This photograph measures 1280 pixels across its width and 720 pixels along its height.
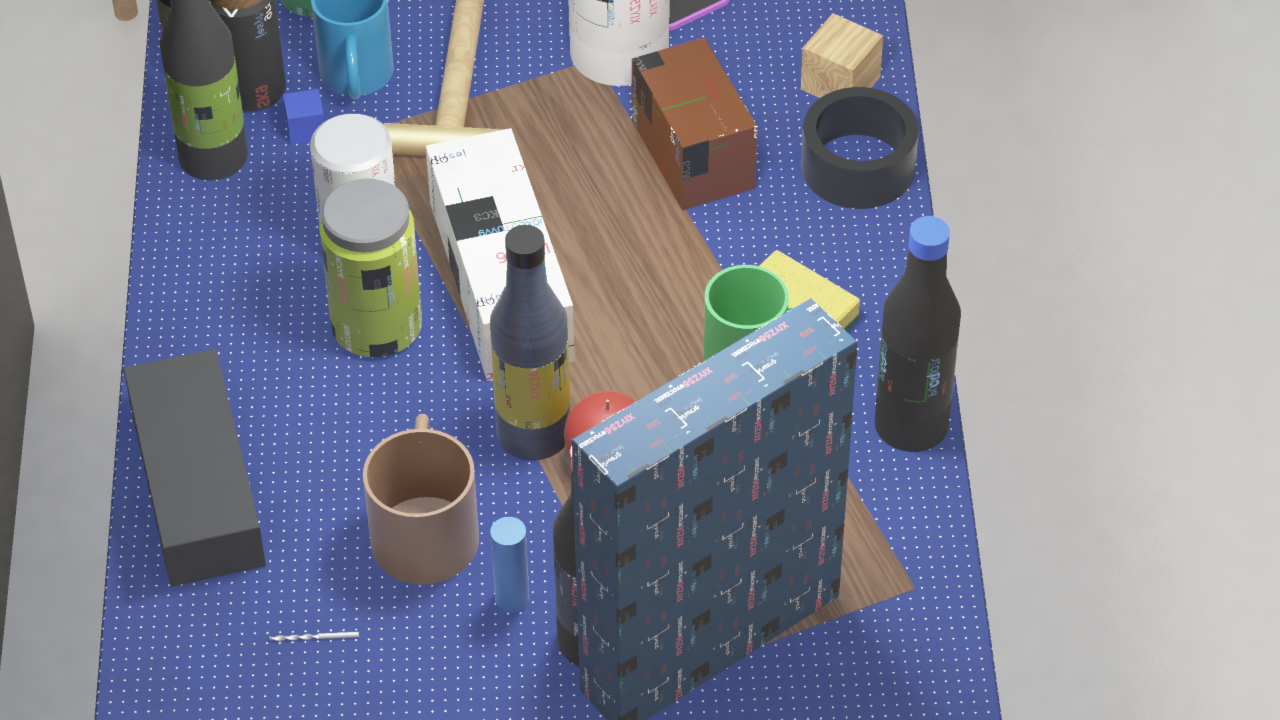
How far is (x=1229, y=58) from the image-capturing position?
3826 mm

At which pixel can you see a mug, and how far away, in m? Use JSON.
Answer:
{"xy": [353, 45], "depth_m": 2.793}

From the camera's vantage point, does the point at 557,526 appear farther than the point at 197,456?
No

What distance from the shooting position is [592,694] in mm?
2439

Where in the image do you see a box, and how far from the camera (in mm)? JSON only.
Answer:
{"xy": [712, 513], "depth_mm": 2302}

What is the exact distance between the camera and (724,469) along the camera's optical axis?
2.273 m

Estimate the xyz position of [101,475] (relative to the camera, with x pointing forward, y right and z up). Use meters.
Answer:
(3.438, -0.568, -0.122)

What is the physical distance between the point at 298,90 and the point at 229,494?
1.604ft

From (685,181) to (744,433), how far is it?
52.6cm

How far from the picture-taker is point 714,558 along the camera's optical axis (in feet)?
7.698

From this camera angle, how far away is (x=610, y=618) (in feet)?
7.640

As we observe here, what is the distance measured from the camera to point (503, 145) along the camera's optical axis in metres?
2.720

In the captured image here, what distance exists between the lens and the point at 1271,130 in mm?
3751

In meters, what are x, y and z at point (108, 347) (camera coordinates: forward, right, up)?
(3.550, -0.579, 0.014)

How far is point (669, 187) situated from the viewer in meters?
2.786

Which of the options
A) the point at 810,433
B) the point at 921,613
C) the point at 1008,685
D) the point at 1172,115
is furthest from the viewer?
the point at 1172,115

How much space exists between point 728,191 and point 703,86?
92 mm

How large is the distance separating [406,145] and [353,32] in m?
0.108

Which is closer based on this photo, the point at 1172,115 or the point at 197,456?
the point at 197,456
